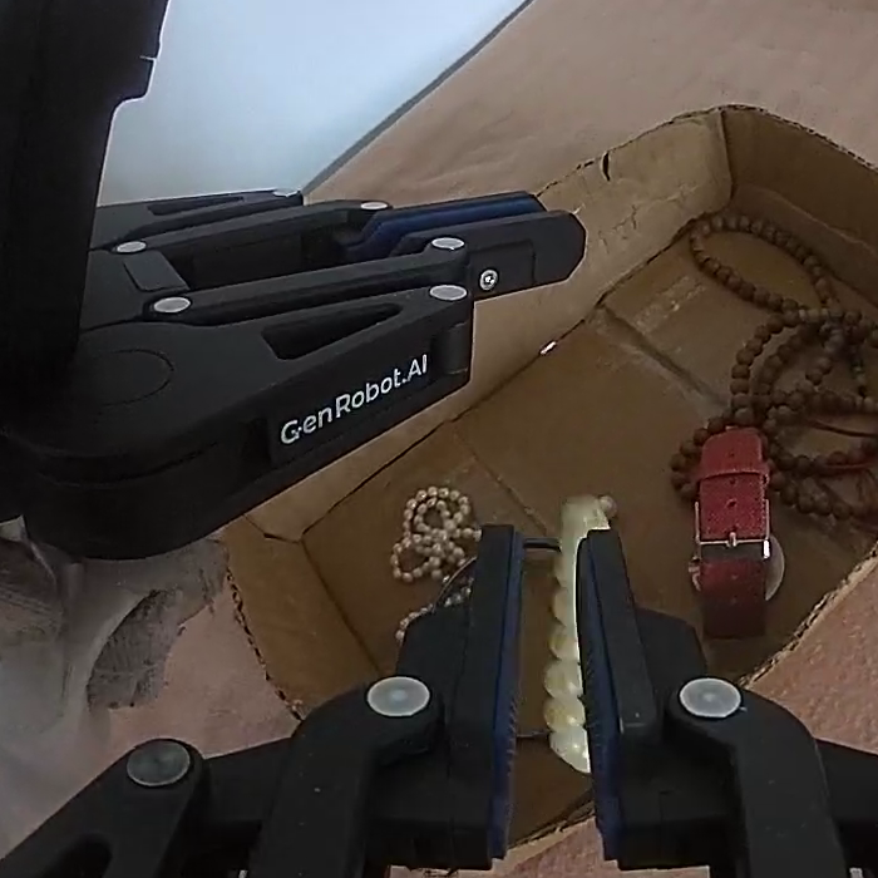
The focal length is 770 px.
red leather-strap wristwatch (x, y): (x=730, y=518)
